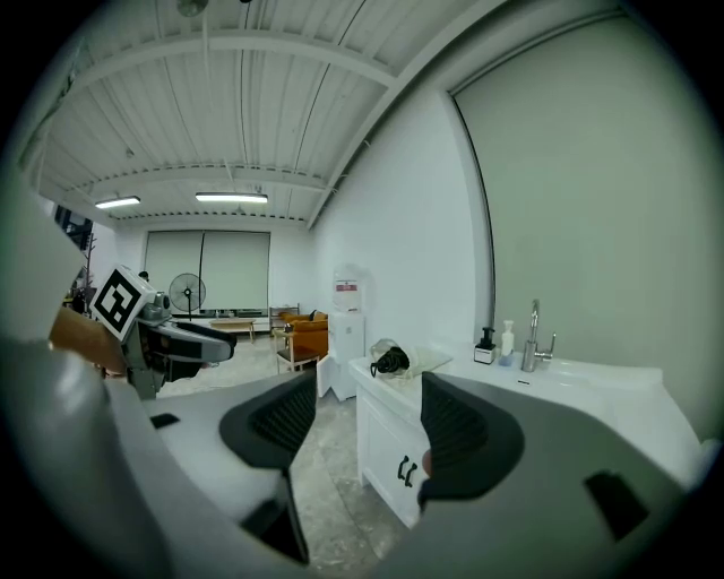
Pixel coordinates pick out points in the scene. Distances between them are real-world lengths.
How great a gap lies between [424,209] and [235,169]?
2.900 m

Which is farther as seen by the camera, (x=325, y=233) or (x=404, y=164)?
(x=325, y=233)

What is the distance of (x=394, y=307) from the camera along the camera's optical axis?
4.124 ft

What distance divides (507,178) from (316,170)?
263.6 centimetres

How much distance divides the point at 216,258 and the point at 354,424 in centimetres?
482.0

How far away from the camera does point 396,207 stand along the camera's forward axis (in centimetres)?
123.9

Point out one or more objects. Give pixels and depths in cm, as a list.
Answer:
- dryer (389,361): 54.4 cm

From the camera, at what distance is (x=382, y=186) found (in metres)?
1.408

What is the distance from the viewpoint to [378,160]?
4.850 feet

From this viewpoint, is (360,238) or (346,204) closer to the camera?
(360,238)

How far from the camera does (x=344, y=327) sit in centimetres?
157.3

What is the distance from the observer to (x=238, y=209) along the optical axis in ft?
10.526

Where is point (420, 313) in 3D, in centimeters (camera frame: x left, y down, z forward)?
(-33.5, 14.8, 102.2)

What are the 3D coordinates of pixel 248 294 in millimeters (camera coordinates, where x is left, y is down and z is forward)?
(3007, 121, 3884)

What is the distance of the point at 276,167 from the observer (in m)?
2.166

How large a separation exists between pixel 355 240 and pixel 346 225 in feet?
1.372

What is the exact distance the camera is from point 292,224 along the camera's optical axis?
168.42 inches

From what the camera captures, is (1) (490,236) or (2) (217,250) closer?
(1) (490,236)
